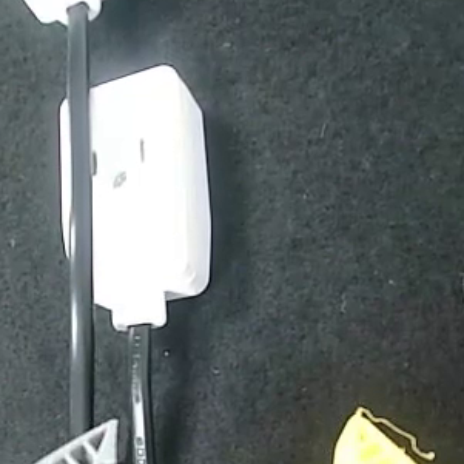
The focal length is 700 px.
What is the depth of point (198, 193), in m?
0.156
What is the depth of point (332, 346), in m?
0.148
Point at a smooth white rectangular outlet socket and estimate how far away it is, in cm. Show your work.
Pixel: (147, 117)
Edges: (149, 70), (153, 324)
Apparent span = √((153 − 149)² + (324 − 70)²) = 254 px
Actual span ≈ 5.6 cm
Depth = focal length × actual span ÷ apparent span = 700 × 5.6 ÷ 254 = 15.4 cm
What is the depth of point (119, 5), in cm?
18.6
